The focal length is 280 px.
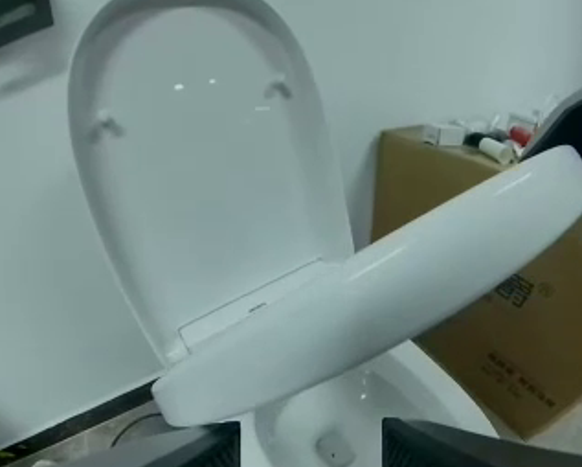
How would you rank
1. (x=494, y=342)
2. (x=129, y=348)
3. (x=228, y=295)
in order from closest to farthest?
(x=228, y=295) → (x=494, y=342) → (x=129, y=348)

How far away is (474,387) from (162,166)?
1000 mm

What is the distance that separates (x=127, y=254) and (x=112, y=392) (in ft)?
2.295

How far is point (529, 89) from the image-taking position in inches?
44.12

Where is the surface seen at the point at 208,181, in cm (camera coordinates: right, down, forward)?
(-12.5, -8.1, 42.3)

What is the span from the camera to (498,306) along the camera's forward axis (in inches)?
22.51

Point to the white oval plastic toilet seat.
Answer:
[425,261]

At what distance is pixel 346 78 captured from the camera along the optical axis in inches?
27.53

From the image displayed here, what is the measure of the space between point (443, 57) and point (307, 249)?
0.820m

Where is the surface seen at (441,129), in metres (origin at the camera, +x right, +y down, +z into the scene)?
(0.387, -0.287, 0.673)

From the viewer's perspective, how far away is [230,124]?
1.385 ft

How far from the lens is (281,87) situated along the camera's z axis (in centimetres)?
44.7

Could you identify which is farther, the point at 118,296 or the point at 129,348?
the point at 129,348

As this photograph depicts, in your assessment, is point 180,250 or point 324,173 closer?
point 180,250

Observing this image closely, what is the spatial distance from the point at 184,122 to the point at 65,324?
61.0 cm

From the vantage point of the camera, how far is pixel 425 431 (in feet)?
0.208

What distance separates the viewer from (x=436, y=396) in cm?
33.9

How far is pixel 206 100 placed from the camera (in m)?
0.397
